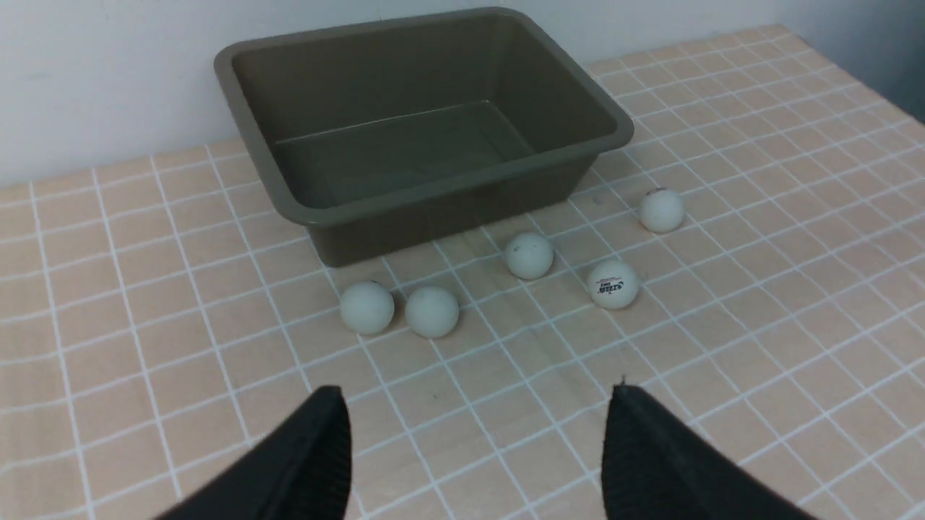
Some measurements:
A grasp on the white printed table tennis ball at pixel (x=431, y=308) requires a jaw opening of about 3.9 cm.
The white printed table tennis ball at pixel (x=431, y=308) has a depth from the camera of 47.0 cm.
